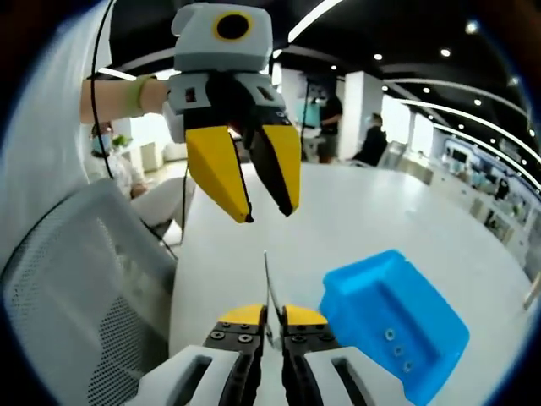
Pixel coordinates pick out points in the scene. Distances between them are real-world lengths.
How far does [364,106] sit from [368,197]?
12.353ft

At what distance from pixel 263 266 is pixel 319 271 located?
3.07 inches

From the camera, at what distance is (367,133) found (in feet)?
5.045

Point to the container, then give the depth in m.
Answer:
[372,296], 0.191 m

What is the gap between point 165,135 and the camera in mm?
3126

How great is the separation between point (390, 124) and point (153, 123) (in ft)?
18.991

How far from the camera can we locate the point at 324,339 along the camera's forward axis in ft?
0.202

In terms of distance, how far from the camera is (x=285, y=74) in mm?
3119

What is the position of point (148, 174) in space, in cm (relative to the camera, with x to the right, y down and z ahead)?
(-249.7, -88.3, 291.3)

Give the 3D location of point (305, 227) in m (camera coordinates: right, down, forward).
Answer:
(0.062, 0.016, 0.330)

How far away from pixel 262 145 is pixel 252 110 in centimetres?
2.8

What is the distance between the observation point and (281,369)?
0.122 metres

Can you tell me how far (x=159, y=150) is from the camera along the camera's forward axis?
3.127 m

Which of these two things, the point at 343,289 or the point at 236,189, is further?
the point at 343,289

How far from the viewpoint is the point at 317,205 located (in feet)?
1.347

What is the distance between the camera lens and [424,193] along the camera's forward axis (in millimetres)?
617

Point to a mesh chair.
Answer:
[68, 271]

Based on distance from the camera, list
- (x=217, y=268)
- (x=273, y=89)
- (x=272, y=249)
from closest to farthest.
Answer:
1. (x=273, y=89)
2. (x=217, y=268)
3. (x=272, y=249)

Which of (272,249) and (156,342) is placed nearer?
(156,342)
